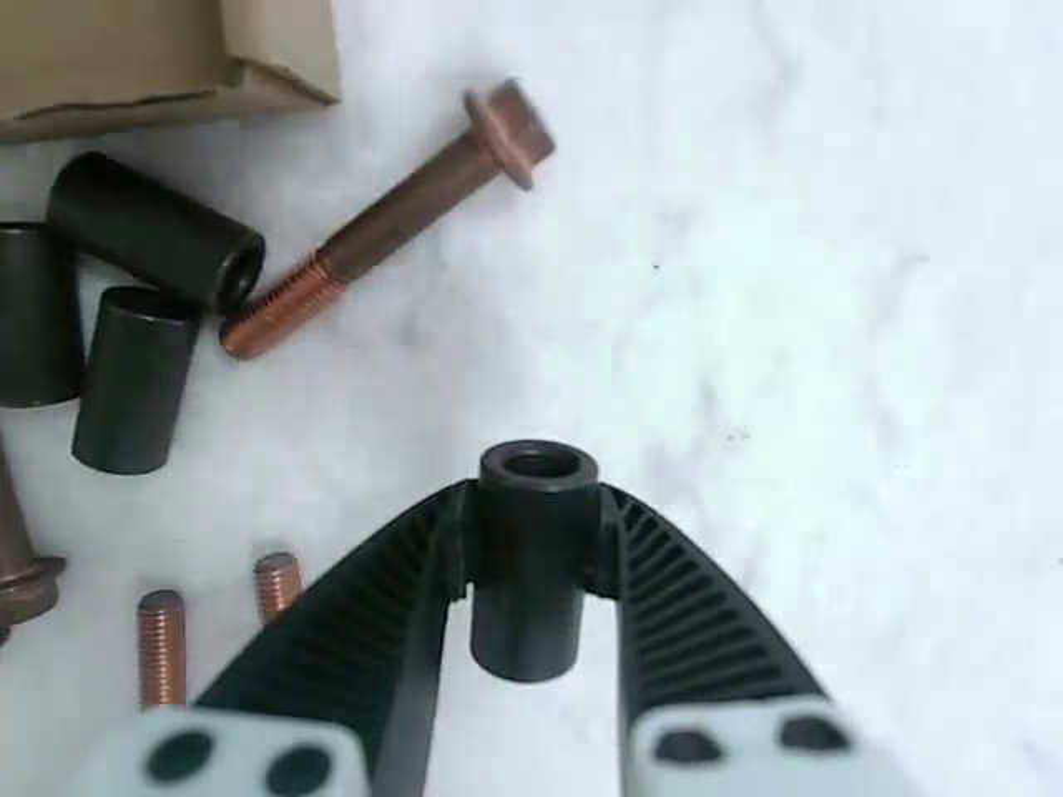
How long would the upright black sleeve seen at <532, 557> be if I held it up to a ruler?
1.6 in

Tell me how wide the upright black sleeve seen at <532, 557> is.
0.7 in

Depth estimate for the upright black sleeve seen at <532, 557>, please.
4.7 in

